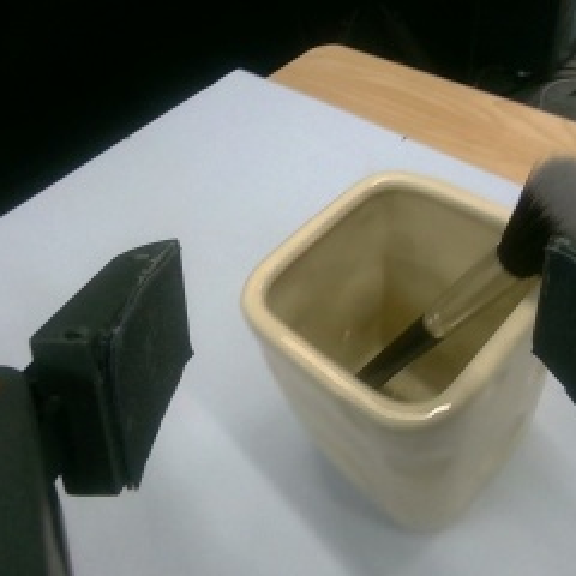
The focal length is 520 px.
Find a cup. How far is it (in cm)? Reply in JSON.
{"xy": [382, 406], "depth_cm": 13.3}
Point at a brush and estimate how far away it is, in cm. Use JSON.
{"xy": [570, 202], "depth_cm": 12.7}
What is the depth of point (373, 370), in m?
0.23
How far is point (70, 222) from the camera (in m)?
0.39
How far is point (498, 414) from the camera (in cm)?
15.9
